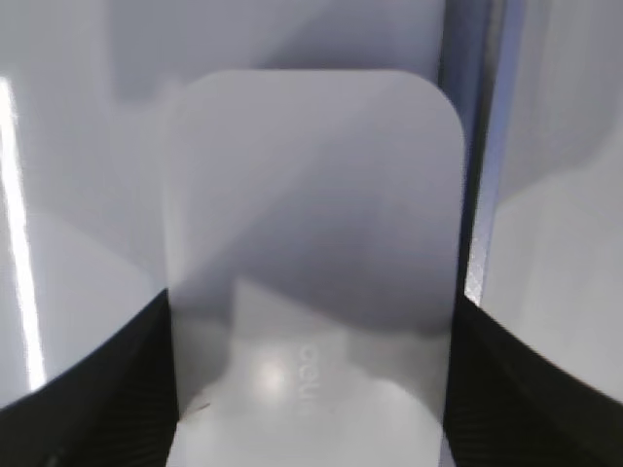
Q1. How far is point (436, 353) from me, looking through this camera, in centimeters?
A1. 10.4 cm.

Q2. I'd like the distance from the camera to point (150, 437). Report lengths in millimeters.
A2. 90 mm.

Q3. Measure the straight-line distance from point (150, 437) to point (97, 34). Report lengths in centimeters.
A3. 9.9 cm.

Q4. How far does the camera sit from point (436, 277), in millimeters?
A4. 103 mm.

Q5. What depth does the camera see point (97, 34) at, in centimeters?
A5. 12.6 cm.

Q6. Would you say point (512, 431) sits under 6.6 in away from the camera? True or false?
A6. True.

